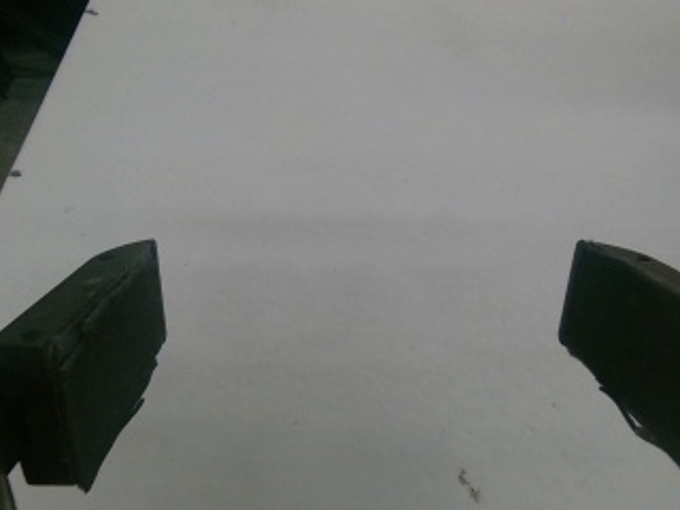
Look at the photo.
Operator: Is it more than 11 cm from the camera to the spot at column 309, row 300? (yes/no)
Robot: yes
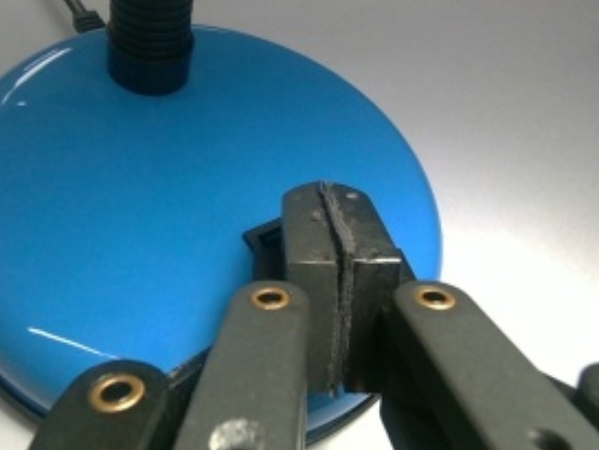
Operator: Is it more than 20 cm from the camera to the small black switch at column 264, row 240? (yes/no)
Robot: no
